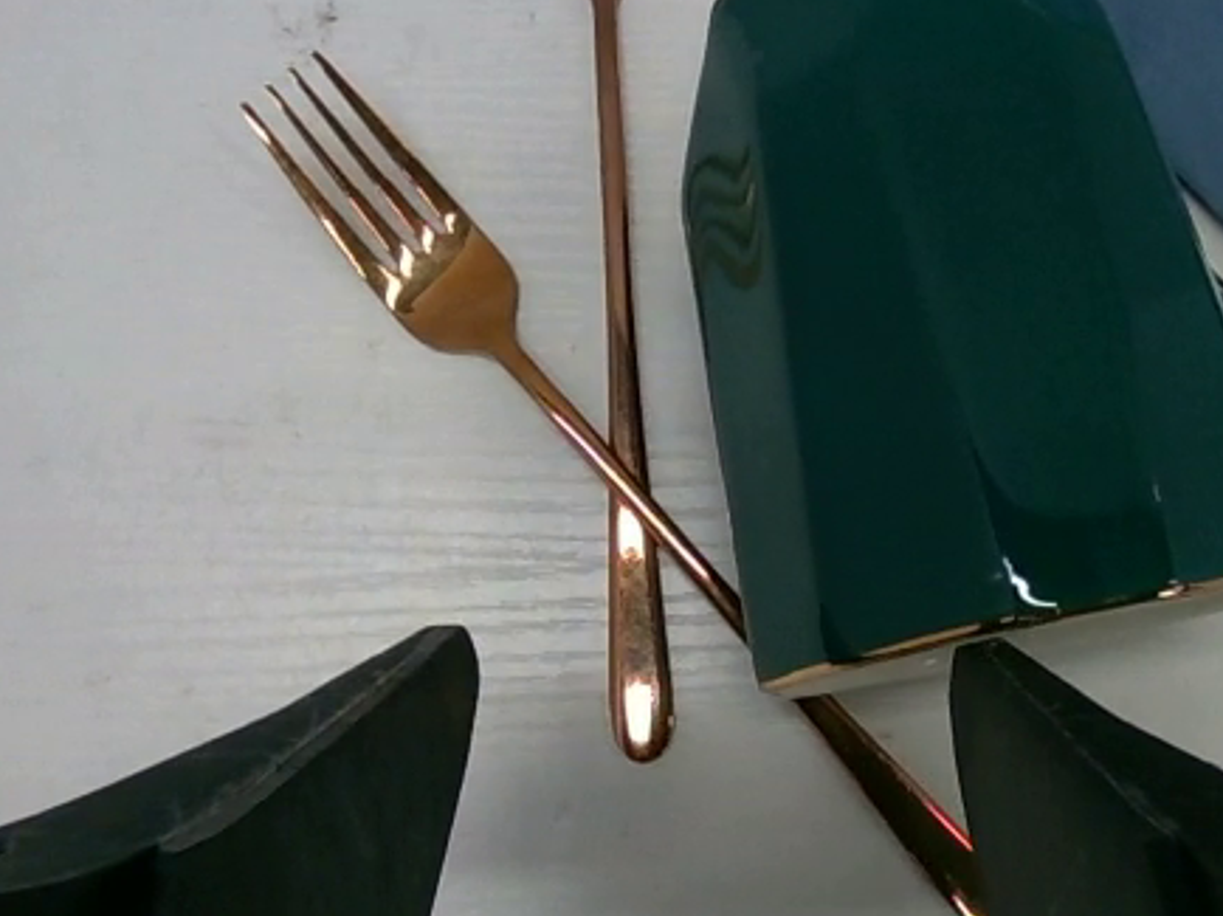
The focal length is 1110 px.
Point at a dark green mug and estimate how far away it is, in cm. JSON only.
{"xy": [990, 288], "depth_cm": 14.1}
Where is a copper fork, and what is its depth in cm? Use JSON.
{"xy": [426, 288], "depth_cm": 21.1}
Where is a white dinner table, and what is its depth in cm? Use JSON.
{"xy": [116, 542], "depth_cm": 20.3}
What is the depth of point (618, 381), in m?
0.210
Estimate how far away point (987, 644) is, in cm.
13.6
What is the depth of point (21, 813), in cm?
19.5
